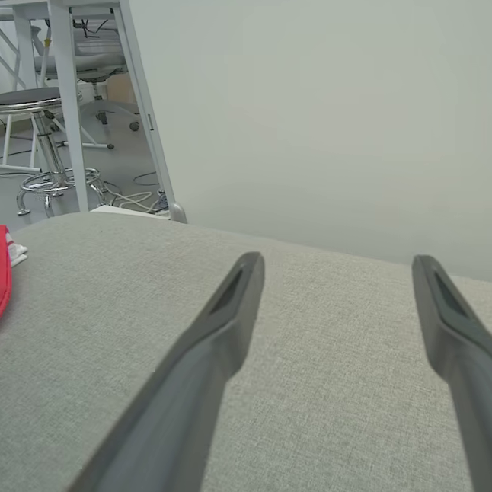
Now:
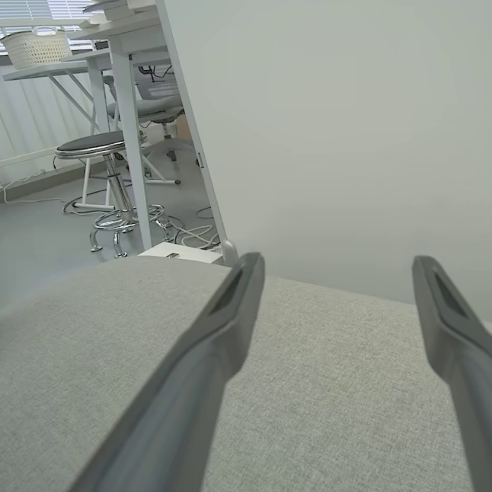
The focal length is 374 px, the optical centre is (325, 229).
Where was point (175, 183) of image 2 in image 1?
[108, 147]
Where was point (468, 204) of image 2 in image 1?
[398, 175]
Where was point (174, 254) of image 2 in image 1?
[117, 217]
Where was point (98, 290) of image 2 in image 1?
[59, 240]
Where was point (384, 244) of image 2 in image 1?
[326, 209]
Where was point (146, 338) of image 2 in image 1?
[119, 277]
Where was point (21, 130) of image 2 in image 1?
out of view
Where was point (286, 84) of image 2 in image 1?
[242, 56]
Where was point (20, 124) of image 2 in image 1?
out of view
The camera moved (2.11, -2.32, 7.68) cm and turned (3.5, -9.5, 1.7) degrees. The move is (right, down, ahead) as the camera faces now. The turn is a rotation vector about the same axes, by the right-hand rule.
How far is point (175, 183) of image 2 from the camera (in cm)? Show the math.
In image 1: (108, 147)
Lens distortion: small
Corrected for the turn = (108, 147) rotated by (-3.5, 9.5, -1.7) degrees = (184, 181)
Shift in x = 184 - 175 = 9 px, too small to triangulate
Estimated depth ≈ 237.1 cm
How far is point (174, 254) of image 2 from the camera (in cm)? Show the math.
In image 1: (117, 217)
Lens distortion: small
Corrected for the turn = (117, 217) rotated by (-3.5, 9.5, -1.7) degrees = (192, 245)
Shift in x = 192 - 174 = 18 px
Pixels from centre = 192 - 325 = -133 px
Depth = (focal length × move right - pixels from centre × move ahead) / shift = (374 × 2.11 - (-133) × 7.68) / 18 = (789.14 - (-1021.44)) / 18 = 1810.58 / 18 = 100.6 cm
